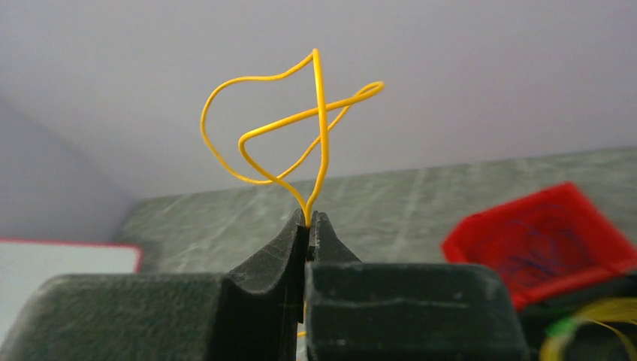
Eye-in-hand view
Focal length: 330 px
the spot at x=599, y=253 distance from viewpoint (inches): 15.1
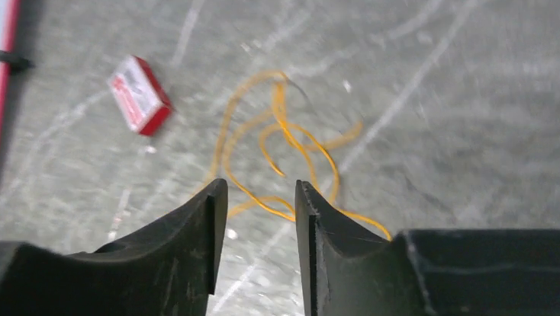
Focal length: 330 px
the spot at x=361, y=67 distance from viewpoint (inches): 8.6
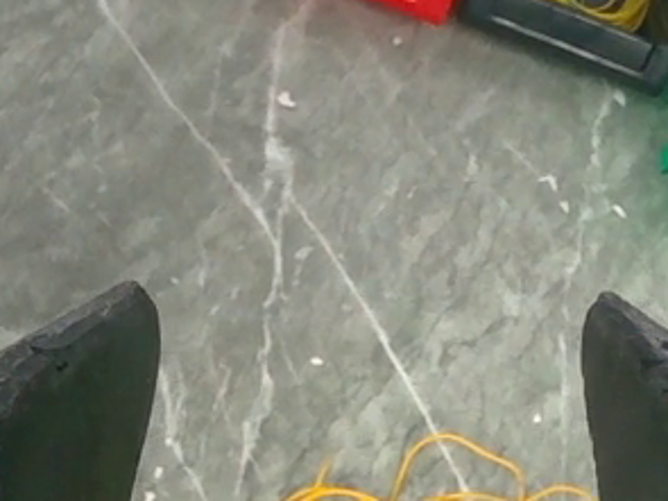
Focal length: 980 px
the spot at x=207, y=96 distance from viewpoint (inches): 19.9
